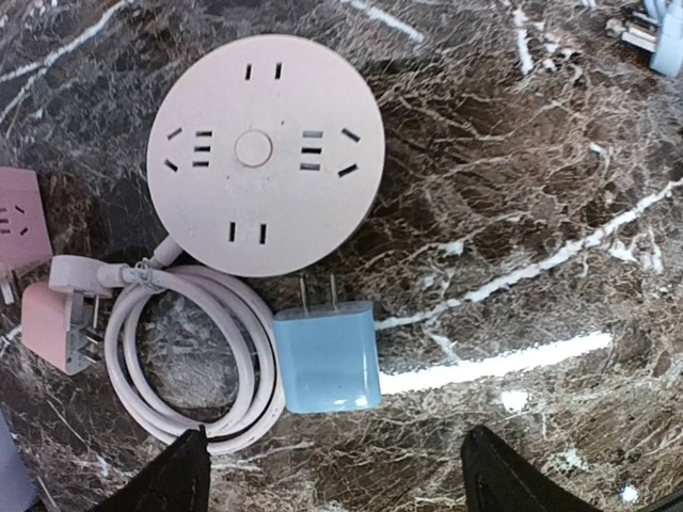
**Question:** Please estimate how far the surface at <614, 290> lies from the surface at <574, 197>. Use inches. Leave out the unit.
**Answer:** 2.2

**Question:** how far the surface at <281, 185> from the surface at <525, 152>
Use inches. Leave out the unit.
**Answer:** 4.5

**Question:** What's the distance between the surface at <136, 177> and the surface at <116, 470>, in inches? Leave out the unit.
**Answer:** 7.8

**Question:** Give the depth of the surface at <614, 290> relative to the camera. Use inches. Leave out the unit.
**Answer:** 6.0

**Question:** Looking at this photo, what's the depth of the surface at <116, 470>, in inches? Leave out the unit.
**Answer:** 7.7

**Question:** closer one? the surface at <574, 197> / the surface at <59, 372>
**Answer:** surface at <574, 197>

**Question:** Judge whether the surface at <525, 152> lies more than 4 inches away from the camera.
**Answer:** yep

